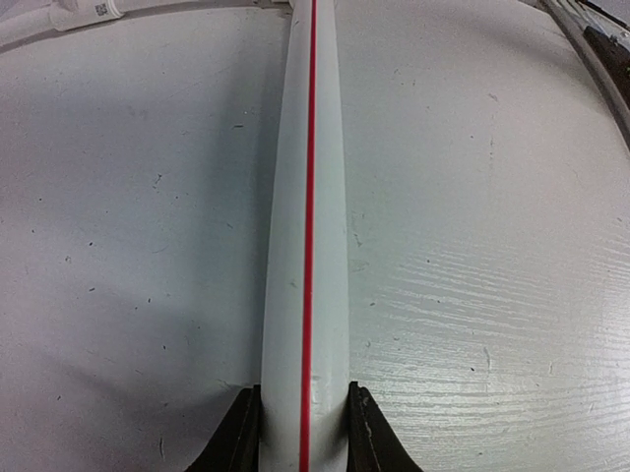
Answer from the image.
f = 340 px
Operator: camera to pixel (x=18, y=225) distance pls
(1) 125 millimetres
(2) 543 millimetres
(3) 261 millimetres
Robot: (1) 125 millimetres
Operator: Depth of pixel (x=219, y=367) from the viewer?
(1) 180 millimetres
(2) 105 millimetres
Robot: (2) 105 millimetres
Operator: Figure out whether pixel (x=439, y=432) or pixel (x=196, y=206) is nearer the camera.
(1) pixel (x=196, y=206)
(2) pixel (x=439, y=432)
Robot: (2) pixel (x=439, y=432)
